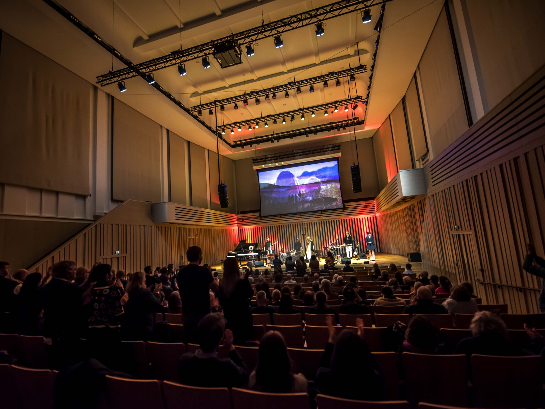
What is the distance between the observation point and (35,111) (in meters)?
7.24

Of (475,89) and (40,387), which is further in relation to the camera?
(475,89)

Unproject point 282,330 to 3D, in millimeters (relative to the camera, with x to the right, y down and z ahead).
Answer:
(95, 1266, 2820)

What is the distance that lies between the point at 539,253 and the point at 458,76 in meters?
4.26

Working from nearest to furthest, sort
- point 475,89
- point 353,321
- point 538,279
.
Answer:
point 353,321 < point 538,279 < point 475,89

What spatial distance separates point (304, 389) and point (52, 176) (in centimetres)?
893

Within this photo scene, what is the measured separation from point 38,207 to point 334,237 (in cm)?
1359

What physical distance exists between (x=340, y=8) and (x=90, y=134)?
8.33 metres

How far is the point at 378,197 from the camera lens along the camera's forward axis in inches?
594

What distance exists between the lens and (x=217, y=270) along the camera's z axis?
1252cm

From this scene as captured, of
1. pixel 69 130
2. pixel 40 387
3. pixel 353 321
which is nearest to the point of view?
pixel 40 387

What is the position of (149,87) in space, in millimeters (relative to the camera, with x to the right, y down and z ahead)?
(-4370, -4134, 9708)

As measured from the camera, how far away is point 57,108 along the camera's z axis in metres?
7.87

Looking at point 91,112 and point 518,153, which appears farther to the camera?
point 91,112

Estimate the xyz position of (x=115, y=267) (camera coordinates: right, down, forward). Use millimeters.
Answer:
(-5327, 2141, 9281)

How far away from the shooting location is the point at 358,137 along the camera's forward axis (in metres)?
16.8

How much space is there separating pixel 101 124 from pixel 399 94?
36.1 ft

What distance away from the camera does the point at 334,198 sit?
16020 millimetres

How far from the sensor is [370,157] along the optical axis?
16940 millimetres

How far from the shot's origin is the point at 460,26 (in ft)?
20.9

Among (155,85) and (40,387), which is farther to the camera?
(155,85)

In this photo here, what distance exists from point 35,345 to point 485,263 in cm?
743

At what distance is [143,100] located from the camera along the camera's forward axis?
408 inches
